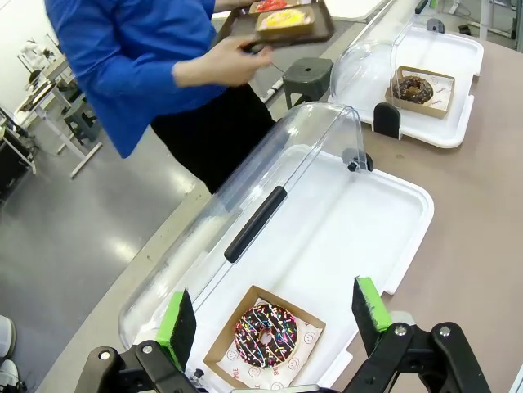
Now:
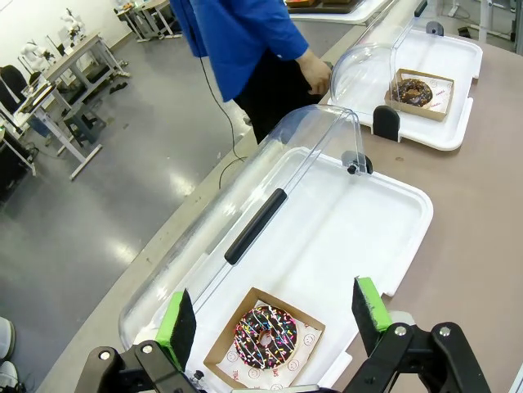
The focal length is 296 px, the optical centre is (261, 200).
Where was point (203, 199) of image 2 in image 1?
[203, 197]
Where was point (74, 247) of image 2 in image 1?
[75, 245]
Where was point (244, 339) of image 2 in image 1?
[244, 337]
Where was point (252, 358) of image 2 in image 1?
[253, 356]
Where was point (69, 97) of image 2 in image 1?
[70, 95]
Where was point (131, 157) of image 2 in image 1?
[131, 155]
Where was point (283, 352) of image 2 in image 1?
[283, 350]
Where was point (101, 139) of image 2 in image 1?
[101, 137]
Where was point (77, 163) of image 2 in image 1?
[77, 161]
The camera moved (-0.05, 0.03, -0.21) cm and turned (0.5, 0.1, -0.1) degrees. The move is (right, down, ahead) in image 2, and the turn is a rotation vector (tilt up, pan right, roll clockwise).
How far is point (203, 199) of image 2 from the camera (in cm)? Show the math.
Match in image 1: (203, 197)
Lens distortion: small
Without the rotation = (203, 197) rotated by (-0.5, -0.1, 0.1) degrees = (202, 199)
Parallax in x = 202 - 203 = -1 px, too small to triangulate
Depth by eye ≈ 189.2 cm
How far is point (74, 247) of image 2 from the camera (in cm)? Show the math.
Match in image 1: (75, 245)
Lens distortion: too large to triangulate
Depth by eye ≈ 207.6 cm
